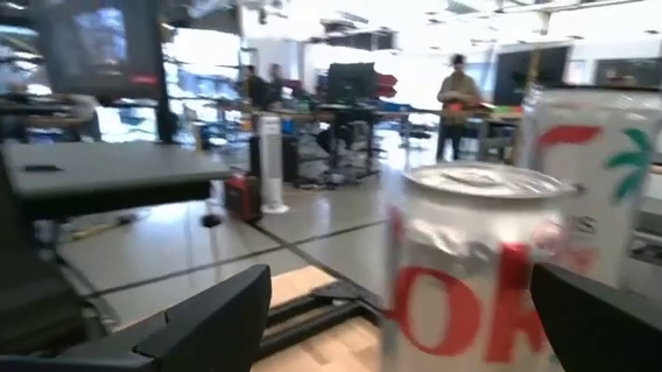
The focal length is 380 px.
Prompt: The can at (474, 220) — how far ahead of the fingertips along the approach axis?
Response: 11 millimeters

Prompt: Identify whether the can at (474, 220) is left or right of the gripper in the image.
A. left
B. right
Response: B

